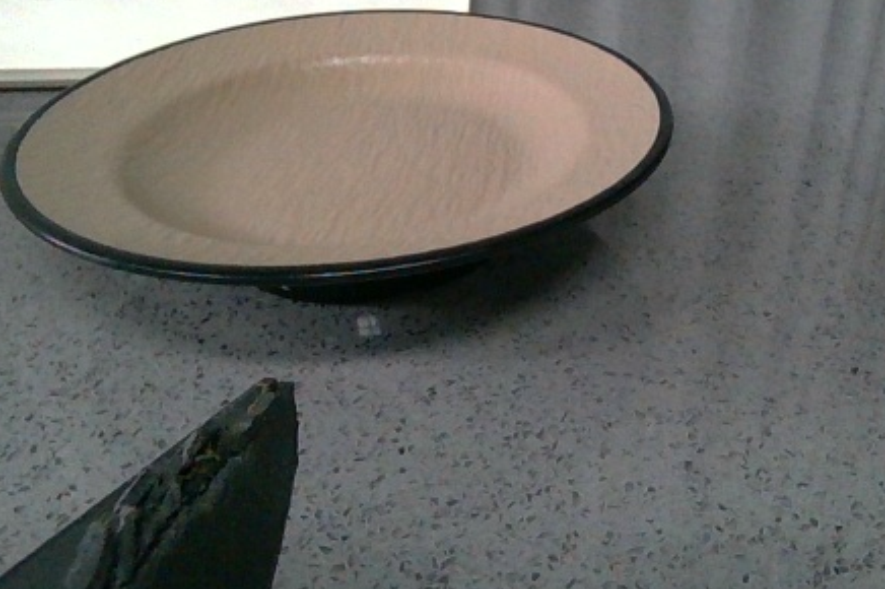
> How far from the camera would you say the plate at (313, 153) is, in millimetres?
319mm.
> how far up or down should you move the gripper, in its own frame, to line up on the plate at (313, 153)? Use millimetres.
Down: 66mm.
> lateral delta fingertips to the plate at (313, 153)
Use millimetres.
Left: 99mm.
